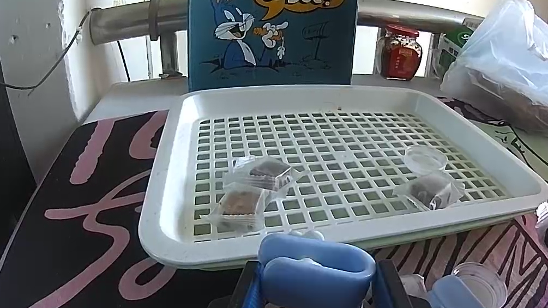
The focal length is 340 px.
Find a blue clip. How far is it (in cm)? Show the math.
Pixel: (318, 277)
Opposite edges: (261, 267), (369, 286)
Size in pixels = sqrt((369 - 261)**2 + (286 - 267)**2) = 110 px
Physical size ~ 3.7 cm
Distance from the camera = focal length * physical size / size in pixels = 340 * 3.7 / 110 = 11.4 cm
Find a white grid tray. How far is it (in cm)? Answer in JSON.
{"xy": [345, 137], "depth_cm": 34.0}
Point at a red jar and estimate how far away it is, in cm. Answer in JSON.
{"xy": [400, 53], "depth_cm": 57.1}
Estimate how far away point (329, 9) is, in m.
0.46
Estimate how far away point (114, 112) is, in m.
0.39
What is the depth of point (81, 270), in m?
0.18
